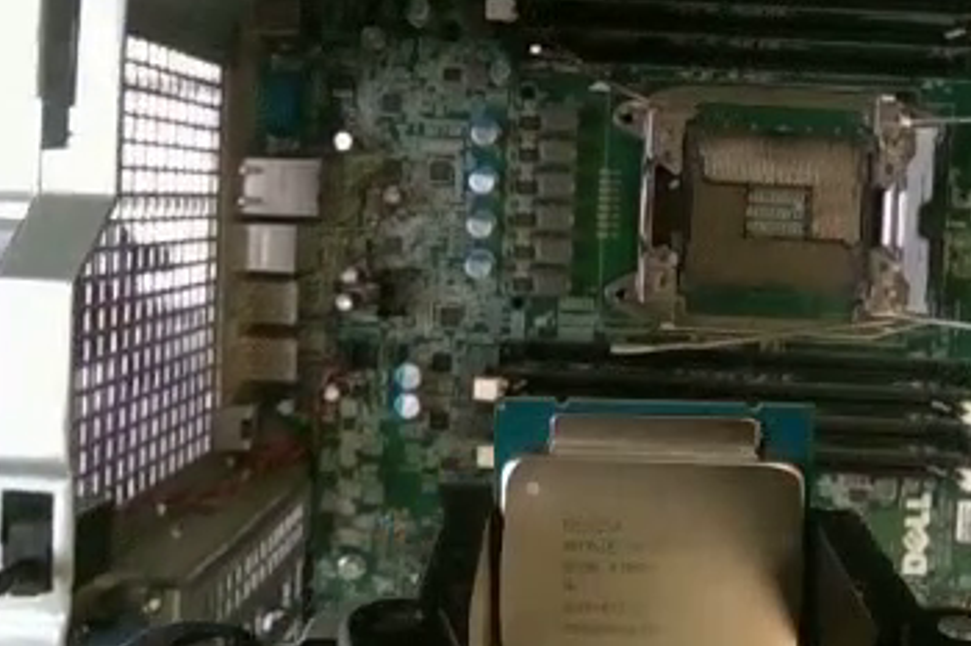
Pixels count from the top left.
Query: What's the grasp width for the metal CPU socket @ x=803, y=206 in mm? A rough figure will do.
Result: 85 millimetres
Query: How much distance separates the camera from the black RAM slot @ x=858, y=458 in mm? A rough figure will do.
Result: 345 millimetres
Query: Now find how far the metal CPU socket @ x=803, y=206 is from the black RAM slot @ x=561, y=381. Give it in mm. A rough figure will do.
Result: 94 millimetres
